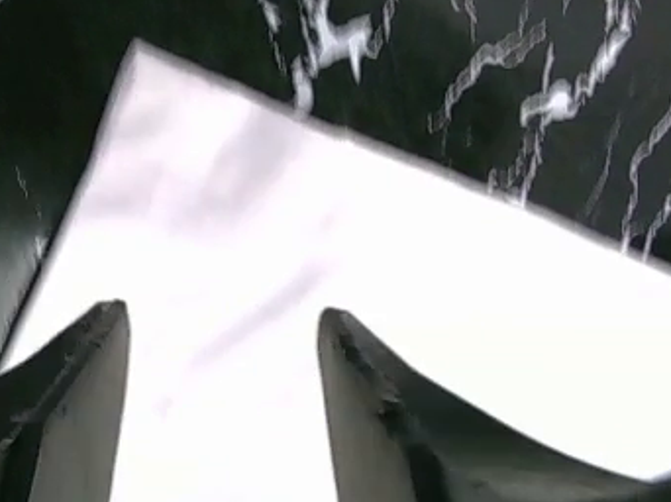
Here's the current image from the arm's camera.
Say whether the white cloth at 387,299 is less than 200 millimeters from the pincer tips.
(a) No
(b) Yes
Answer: (b)
